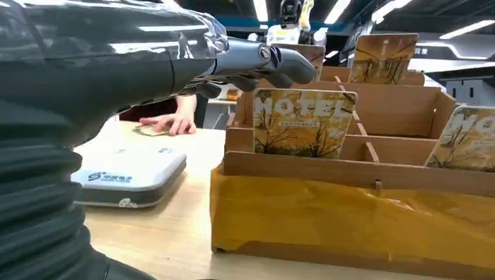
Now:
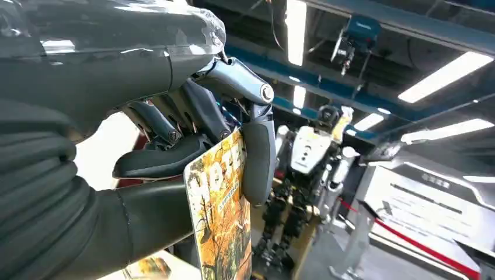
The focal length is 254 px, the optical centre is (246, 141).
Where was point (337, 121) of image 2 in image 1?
[301, 9]
